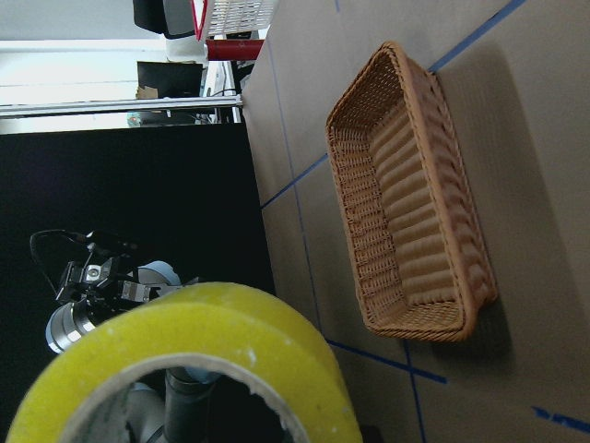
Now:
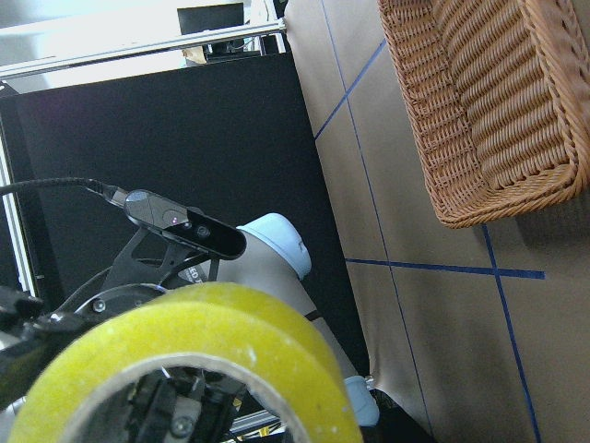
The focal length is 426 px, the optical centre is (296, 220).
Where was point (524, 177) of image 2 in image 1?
[432, 302]
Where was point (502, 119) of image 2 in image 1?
[417, 251]
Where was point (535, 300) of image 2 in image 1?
[438, 400]
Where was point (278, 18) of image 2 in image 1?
[236, 92]
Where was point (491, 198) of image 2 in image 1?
[407, 314]
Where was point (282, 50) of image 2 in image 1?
[237, 120]
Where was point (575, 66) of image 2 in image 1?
[468, 236]
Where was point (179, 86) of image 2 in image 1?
[135, 145]
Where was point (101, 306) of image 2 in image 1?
hidden
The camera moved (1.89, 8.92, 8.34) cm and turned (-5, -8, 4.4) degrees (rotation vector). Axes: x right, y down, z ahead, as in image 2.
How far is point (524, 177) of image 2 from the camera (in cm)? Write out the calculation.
Same point in image 1: (432, 302)
Lens distortion: small
Without the rotation = (432, 302) rotated by (5, 8, -4.4) degrees = (504, 254)
Disparity in y = 254 − 177 = 77 px
Pixels from centre = 254 − 220 = 34 px
Depth = (focal length × move down − pixels from centre × move ahead) ÷ disparity = (426 × 8.92 − 34 × 8.34) ÷ 77 = (3799.92 − 283.56) ÷ 77 = 3516.36 ÷ 77 = 45.7 cm
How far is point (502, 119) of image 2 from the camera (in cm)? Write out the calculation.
Same point in image 1: (417, 251)
Lens distortion: small
Without the rotation = (417, 251) rotated by (5, 8, -4.4) degrees = (485, 202)
Disparity in y = 202 − 119 = 83 px
Pixels from centre = 202 − 220 = -18 px
Depth = (focal length × move down − pixels from centre × move ahead) ÷ disparity = (426 × 8.92 − (-18) × 8.34) ÷ 83 = (3799.92 − (-150.12)) ÷ 83 = 3950.04 ÷ 83 = 47.6 cm
